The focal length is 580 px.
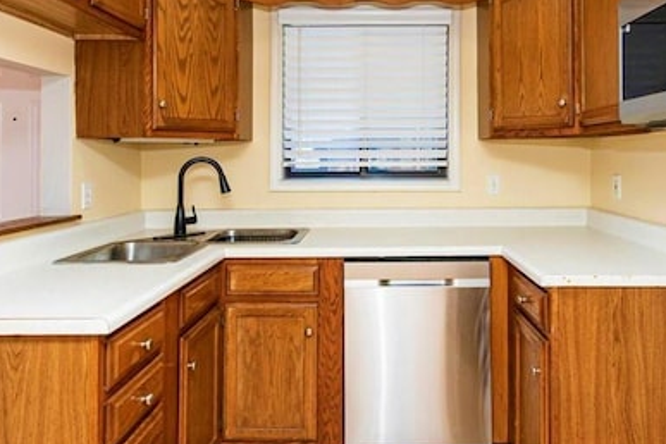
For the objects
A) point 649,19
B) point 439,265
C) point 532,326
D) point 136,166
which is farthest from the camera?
point 136,166

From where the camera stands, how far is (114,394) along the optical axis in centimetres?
158

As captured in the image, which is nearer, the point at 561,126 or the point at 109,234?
the point at 561,126

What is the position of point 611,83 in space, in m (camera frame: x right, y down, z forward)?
(0.99, -0.49, 1.90)

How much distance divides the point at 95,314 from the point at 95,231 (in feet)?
4.03

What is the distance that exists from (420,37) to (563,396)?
192cm

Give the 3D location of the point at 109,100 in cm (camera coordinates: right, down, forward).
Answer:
(-91, -51, 246)

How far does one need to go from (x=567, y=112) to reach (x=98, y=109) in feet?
6.33

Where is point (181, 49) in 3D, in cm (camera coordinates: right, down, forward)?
(-64, -74, 250)

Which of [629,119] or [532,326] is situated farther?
[532,326]

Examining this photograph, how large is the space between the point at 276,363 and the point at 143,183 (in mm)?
1244

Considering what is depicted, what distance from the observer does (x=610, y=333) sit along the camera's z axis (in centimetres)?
177

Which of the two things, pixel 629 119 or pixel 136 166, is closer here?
pixel 629 119

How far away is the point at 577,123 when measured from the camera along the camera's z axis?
7.27 feet

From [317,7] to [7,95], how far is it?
206cm

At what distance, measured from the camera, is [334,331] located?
98.2 inches

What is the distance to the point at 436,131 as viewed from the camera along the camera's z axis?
2995 mm

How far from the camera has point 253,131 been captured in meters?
3.06

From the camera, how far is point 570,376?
1.80m

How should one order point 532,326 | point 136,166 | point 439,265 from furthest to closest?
point 136,166, point 439,265, point 532,326

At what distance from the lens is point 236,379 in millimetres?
2545

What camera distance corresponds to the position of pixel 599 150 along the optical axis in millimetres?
2803

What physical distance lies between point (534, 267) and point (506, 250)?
41 centimetres
